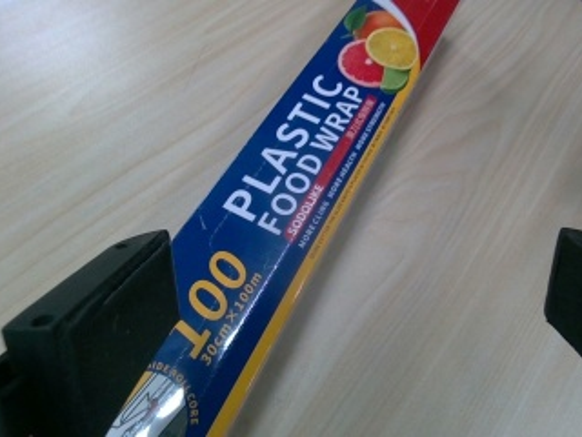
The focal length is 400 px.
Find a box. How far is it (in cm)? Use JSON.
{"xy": [301, 201], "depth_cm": 15.7}
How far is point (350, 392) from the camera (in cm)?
18.1
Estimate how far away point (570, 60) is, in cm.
30.5
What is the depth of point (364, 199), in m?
0.224
